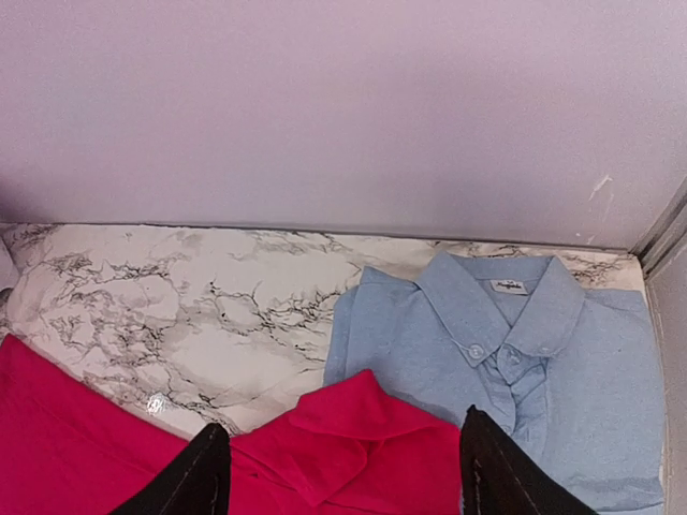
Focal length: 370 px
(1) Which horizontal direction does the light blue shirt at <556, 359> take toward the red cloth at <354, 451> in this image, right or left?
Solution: left
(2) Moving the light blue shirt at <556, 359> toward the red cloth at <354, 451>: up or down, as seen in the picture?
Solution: down
